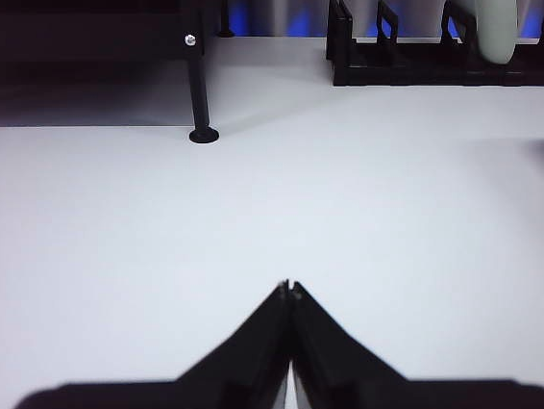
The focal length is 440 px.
Q: What's the camera's distance to the surface at (394,240)? Answer in mm. Number only.
A: 302
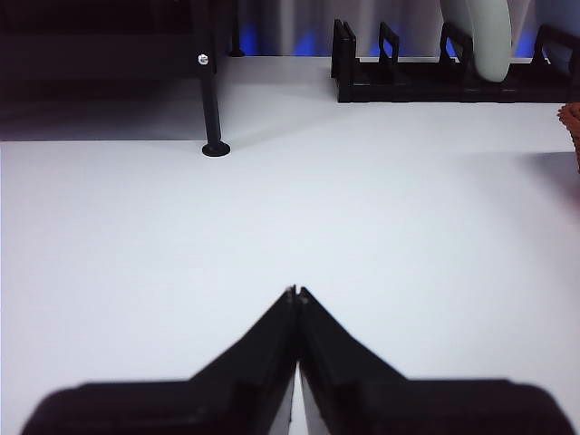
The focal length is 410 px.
Q: What's the camera's distance to the surface at (228,225)? Answer in mm. Number only.
A: 326
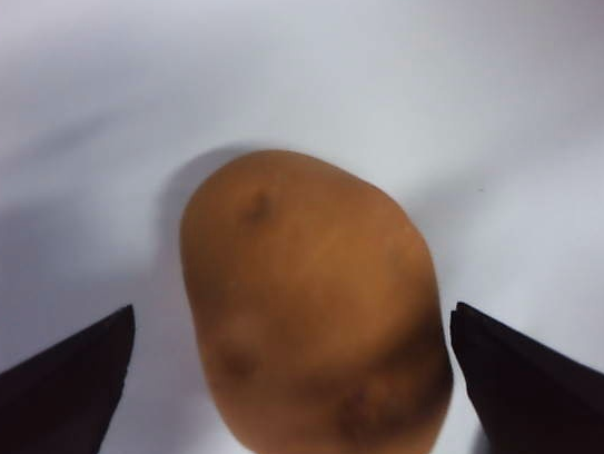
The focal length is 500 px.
Q: What's the camera's distance to the surface at (467,254)? Answer in mm. Number only.
A: 184
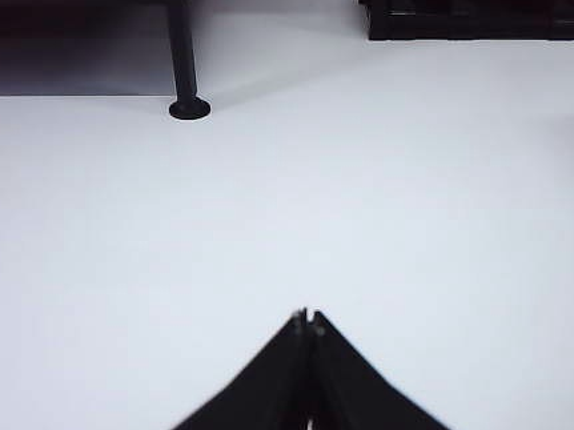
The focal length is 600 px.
Q: What's the camera's distance to the surface at (448,43)? Answer in mm. Number only.
A: 531
